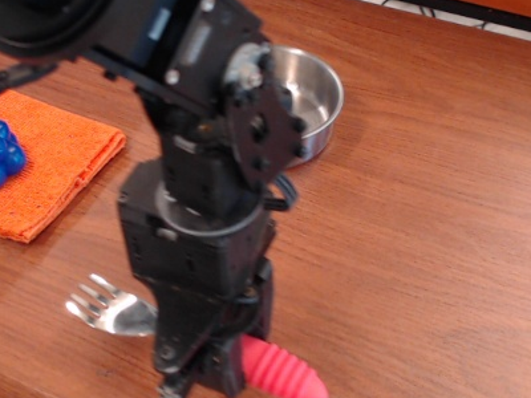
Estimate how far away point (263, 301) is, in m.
0.36
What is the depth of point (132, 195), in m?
0.31
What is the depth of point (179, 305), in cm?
32.4
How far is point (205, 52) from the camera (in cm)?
22.6
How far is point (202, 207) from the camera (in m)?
0.29
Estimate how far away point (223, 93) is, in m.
0.24
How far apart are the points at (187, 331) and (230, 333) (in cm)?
2.3
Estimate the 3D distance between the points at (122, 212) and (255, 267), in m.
0.07
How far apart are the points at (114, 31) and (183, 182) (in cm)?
9.8
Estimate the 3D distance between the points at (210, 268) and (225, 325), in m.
0.04
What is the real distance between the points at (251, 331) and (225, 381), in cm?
4.4
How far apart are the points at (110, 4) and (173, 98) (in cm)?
5.2
